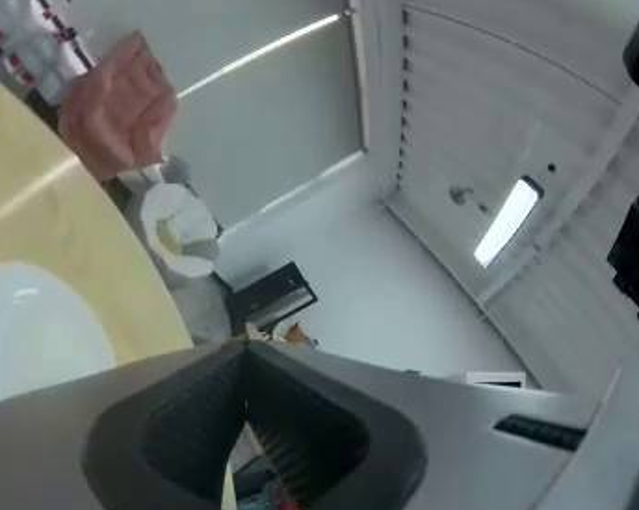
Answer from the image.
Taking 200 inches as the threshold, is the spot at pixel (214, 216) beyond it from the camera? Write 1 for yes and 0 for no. 0
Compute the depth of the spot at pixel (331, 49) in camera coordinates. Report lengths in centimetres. 207.2 centimetres
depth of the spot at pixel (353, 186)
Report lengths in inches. 131.3 inches
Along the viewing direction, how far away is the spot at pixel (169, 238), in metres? 1.900 metres
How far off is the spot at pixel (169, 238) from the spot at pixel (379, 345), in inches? 98.9 inches
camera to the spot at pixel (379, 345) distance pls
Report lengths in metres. 3.233 metres
